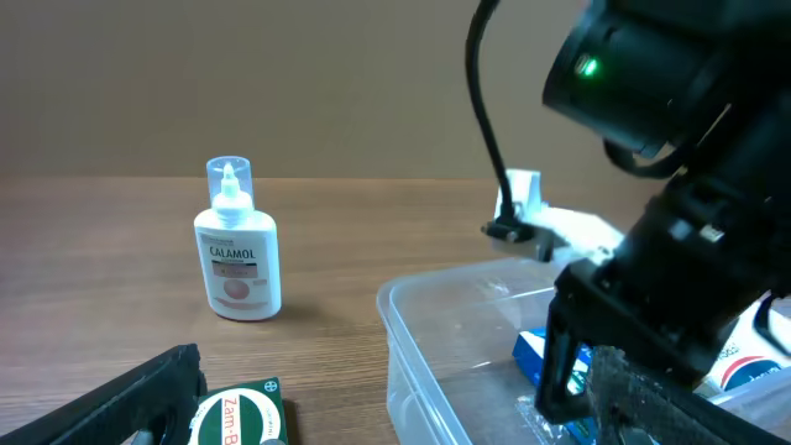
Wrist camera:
> What direction, left or right, puts the gripper in line with the green Zam-Buk box at column 241, row 419?
left
> Compute the distance along the gripper's forward axis from the finger tips to the white Calamol bottle at column 237, row 257. Roughly is fine. Don't use digits.
one hundred ninety-two millimetres
> How far ahead of the fingertips is the green Zam-Buk box at column 241, row 419, measured along the gripper's pointing direction? Roughly is fine. Don't use digits.
ninety millimetres
> How far do you have to raise or lower the gripper, in its own frame, to point straight at the green Zam-Buk box at column 241, row 419? Roughly is fine. Don't use digits.
down: one hundred thirty-six millimetres
